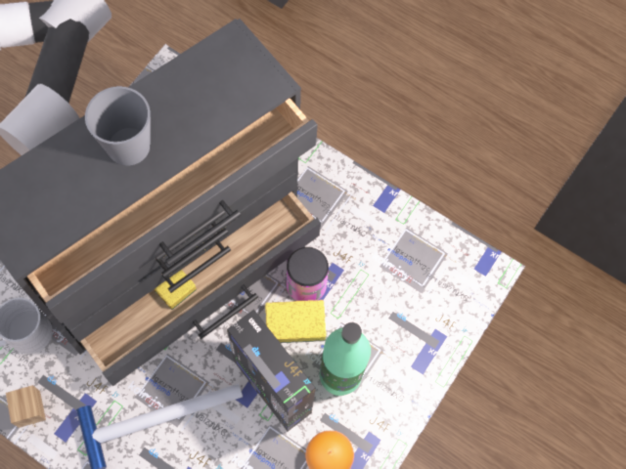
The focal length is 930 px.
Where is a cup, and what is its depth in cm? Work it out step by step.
Pixel: (120, 124)
Endpoints: (117, 87), (117, 162)
Size in pixels = 162 - 87 = 75 px
True size ≈ 10.5 cm
Depth = focal length * true size / size in pixels = 930 * 10.5 / 75 = 130.2 cm
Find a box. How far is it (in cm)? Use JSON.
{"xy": [271, 370], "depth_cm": 144.0}
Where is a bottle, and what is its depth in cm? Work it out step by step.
Pixel: (344, 360)
Endpoints: (322, 351), (366, 365)
Size in pixels = sqrt((366 - 322)^2 + (365 - 351)^2) = 46 px
True size ≈ 7.3 cm
Depth = focal length * true size / size in pixels = 930 * 7.3 / 46 = 147.6 cm
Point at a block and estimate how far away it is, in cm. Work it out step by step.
Pixel: (25, 406)
Endpoints: (22, 388), (29, 424)
Size in pixels = sqrt((29 - 22)^2 + (424 - 388)^2) = 37 px
True size ≈ 6.4 cm
Depth = focal length * true size / size in pixels = 930 * 6.4 / 37 = 160.9 cm
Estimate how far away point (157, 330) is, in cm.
161.8
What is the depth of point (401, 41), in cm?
301.8
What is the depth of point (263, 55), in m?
1.402
